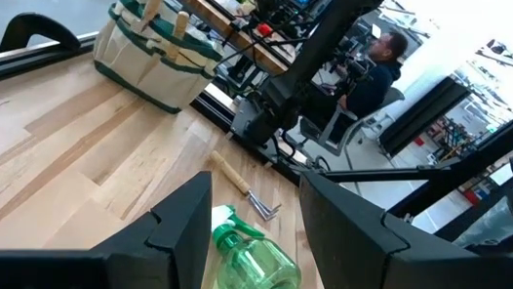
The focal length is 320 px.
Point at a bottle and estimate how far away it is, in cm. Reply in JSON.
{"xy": [257, 272], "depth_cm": 33.6}
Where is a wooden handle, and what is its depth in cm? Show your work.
Pixel: (231, 174)
Edge pixels: (211, 153), (248, 192)
Size in pixels = √((248 - 211)² + (192 - 153)²) = 54 px
Physical size ≈ 9.6 cm
Distance from the camera = focal length × physical size / size in pixels = 320 × 9.6 / 54 = 56.9 cm
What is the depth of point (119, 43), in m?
0.532
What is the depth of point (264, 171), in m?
0.680
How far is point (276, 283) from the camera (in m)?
0.331
